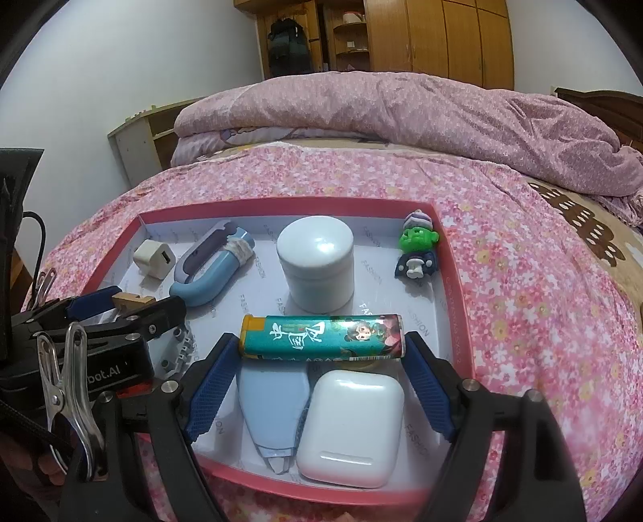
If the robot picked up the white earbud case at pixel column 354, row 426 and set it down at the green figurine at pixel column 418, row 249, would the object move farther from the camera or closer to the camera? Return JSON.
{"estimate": "farther"}
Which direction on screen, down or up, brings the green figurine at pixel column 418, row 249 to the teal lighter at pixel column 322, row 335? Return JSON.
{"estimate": "down"}
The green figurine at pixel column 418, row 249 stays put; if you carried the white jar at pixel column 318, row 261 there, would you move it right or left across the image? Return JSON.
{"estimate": "right"}
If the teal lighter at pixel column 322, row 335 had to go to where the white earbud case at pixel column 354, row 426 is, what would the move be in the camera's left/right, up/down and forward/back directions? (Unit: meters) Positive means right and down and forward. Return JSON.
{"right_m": 0.013, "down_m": 0.034, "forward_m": -0.026}
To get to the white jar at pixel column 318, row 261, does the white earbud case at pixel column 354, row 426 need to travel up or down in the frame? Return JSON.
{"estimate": "up"}
